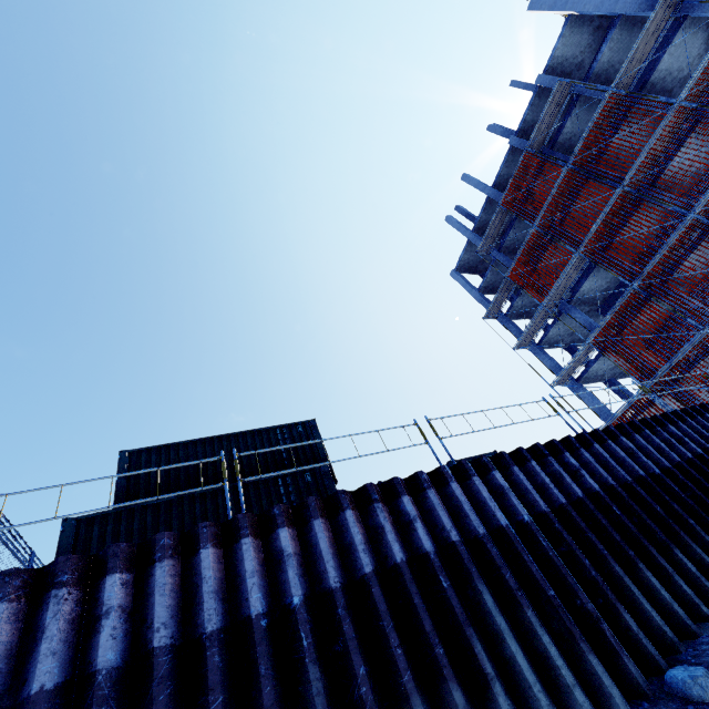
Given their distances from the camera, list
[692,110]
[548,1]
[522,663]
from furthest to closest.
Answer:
[548,1]
[692,110]
[522,663]

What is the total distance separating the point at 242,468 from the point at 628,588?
374 inches

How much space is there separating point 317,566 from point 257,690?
1.35 metres

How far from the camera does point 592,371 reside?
24781 mm

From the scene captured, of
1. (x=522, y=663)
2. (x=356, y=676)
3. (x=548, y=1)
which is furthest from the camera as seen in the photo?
(x=548, y=1)

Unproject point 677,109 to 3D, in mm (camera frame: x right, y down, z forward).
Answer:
(16226, -12330, 17812)

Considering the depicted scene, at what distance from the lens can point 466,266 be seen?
36.0m

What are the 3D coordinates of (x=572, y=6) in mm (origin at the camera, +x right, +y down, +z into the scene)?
(14507, -23219, 23625)

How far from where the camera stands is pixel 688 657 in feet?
15.8

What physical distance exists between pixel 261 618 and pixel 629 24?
34.4 meters

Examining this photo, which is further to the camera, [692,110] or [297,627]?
[692,110]

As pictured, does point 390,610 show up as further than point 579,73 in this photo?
No

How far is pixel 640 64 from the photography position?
19844 millimetres

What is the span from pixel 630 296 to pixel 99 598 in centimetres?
2578

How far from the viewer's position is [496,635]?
4.63 metres

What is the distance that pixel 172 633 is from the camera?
3912 mm

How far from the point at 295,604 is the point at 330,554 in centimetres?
73

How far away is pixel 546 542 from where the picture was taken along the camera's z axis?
5754 millimetres

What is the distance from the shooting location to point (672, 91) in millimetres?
21375

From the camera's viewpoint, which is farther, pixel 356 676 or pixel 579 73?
pixel 579 73

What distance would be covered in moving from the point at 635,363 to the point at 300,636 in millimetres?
22892

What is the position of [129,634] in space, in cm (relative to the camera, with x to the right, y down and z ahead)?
(-246, 306, 388)

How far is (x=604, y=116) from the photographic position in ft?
67.3
